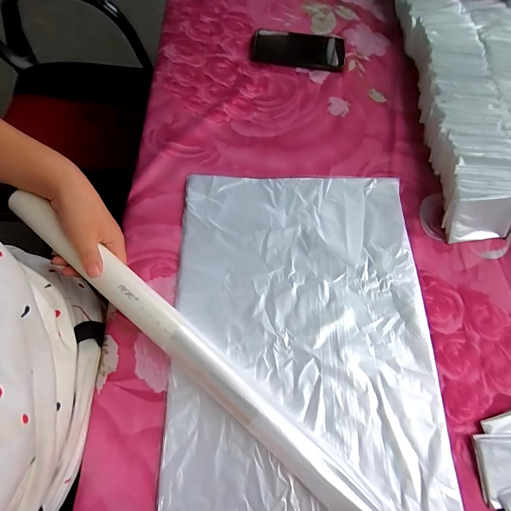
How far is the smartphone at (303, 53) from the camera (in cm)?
50.6
